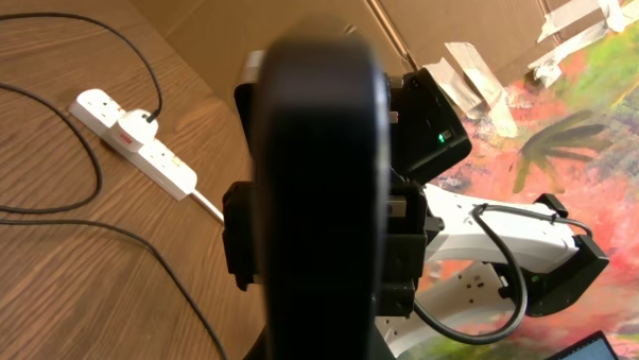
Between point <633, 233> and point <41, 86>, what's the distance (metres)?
1.596
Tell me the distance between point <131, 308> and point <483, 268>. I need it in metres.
0.431
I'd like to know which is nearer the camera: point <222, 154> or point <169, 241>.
point <169, 241>
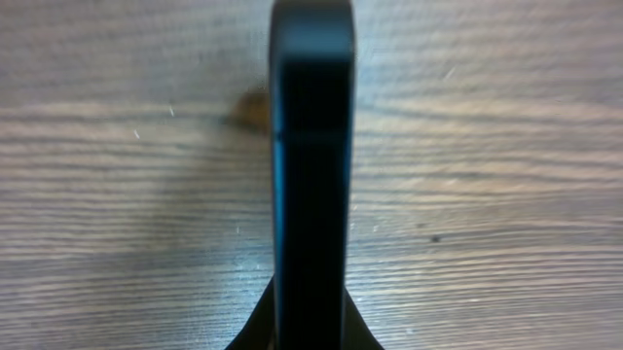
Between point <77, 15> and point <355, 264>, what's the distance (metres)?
0.174
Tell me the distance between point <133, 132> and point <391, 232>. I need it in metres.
0.137
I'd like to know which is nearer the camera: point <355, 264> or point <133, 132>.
point <133, 132>
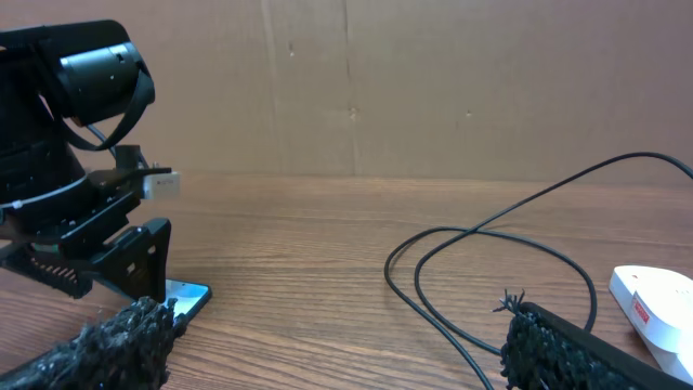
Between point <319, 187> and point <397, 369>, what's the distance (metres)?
0.377
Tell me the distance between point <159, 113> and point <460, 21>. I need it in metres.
0.584
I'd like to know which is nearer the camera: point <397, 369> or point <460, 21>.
point <397, 369>
